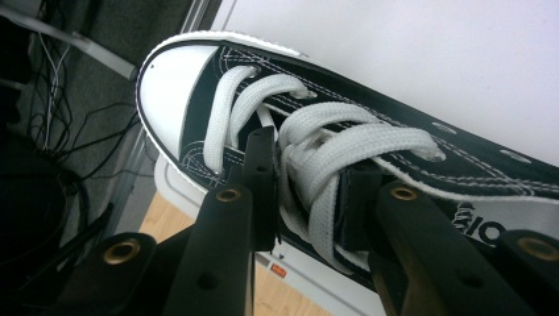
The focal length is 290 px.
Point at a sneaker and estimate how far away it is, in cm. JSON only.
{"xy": [226, 83], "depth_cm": 12.1}
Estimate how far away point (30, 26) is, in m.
1.291
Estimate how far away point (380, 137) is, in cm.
9.2
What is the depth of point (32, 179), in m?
1.292
